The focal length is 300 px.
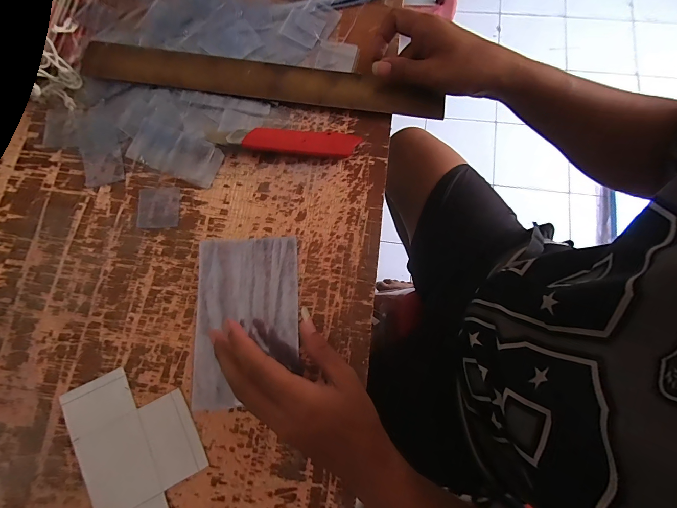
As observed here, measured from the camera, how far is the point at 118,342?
1.028 ft

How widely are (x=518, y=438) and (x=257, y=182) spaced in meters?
0.363

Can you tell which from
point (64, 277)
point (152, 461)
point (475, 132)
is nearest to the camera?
point (152, 461)

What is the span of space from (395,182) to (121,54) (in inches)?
21.44

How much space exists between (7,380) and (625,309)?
55.6 centimetres

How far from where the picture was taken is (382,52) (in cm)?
36.1

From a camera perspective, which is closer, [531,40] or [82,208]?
[82,208]

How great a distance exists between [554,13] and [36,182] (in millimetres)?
2155

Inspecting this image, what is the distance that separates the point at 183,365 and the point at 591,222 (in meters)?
1.540

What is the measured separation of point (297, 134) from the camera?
34.6 cm

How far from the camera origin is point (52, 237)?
33.9 centimetres

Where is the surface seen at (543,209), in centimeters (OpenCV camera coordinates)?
(88.2, -19.0, 129.7)

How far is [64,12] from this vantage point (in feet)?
1.240

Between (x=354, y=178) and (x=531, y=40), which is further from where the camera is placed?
(x=531, y=40)

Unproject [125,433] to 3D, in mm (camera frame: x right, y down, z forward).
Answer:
(-205, 173, 290)

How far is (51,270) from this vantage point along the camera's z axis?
331 mm

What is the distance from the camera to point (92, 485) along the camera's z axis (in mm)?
279

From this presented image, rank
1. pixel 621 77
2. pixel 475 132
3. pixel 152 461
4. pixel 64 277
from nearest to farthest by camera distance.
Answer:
pixel 152 461 → pixel 64 277 → pixel 475 132 → pixel 621 77

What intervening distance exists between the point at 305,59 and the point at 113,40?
236 millimetres

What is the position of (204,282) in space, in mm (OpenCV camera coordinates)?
(-143, 30, 322)

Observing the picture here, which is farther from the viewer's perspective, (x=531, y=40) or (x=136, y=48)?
(x=531, y=40)

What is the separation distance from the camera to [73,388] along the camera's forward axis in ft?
0.986

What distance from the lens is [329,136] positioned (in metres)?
0.354
